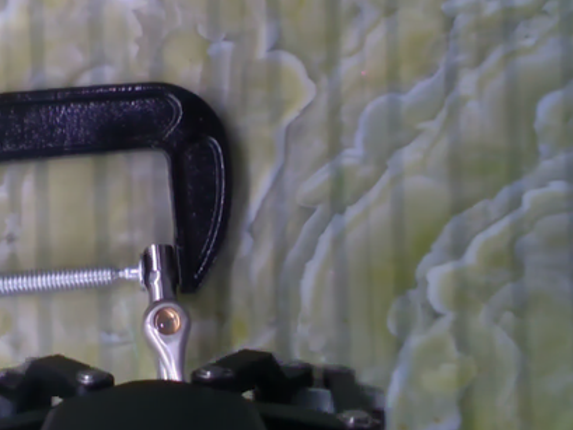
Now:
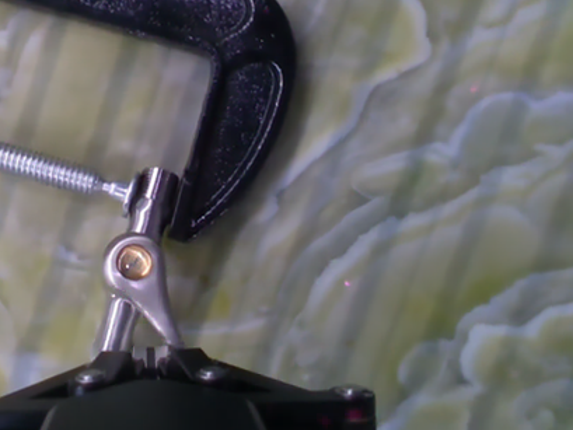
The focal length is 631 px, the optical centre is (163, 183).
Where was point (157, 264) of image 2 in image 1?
[183, 316]
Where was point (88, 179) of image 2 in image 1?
[107, 273]
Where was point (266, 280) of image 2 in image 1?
[266, 297]
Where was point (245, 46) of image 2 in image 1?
[185, 133]
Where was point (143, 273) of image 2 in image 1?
[176, 328]
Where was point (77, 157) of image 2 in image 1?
[90, 259]
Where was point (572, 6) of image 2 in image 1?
[400, 20]
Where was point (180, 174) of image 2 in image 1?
[172, 243]
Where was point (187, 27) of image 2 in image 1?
[137, 135]
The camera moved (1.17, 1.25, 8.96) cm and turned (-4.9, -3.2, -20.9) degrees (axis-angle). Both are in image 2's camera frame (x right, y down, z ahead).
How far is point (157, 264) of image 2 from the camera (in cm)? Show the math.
In image 1: (183, 316)
Lens distortion: small
With the camera's turn undone = (183, 316) rotated by (4.9, 3.2, 20.9) degrees = (179, 267)
Disparity in x = 179 - 157 = 22 px
Pixels from centre = 179 - 163 = 16 px
Depth = (focal length * move right - pixels from centre * move ahead) / disparity = (631 * 1.17 - 16 * 8.96) / 22 = (738.27 - 143.36) / 22 = 594.91 / 22 = 27.0 cm
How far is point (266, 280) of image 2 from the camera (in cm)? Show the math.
In image 1: (266, 297)
Lens distortion: small
With the camera's turn undone = (266, 297) rotated by (4.9, 3.2, 20.9) degrees = (262, 279)
Disparity in x = 262 - 266 = -4 px, too small to triangulate
Depth: about 33.5 cm
